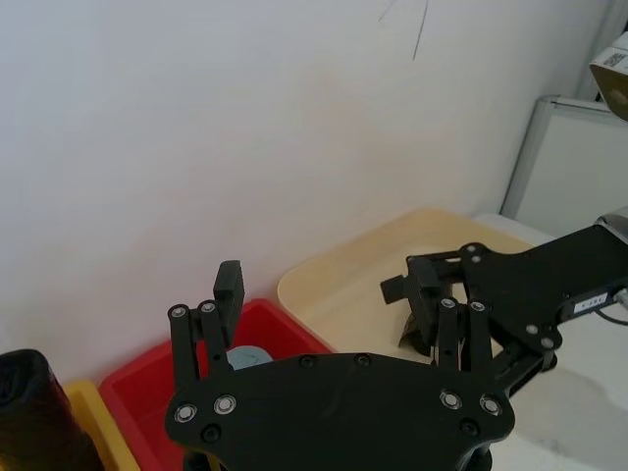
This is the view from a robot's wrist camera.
Operator: If I'm looking through this camera, how far away is the surface at x=43, y=41? A rough figure will do.
Robot: 23 centimeters
Operator: If I'm looking through this camera, how far away is the surface at x=401, y=316? A rough figure will do.
Robot: 57 centimeters
Operator: If I'm looking through this camera, how far away is the surface at x=132, y=64? A rough figure will do.
Robot: 26 centimeters
Operator: If I'm looking through this camera, how far away is the surface at x=302, y=344? A rough figure will do.
Robot: 40 centimeters
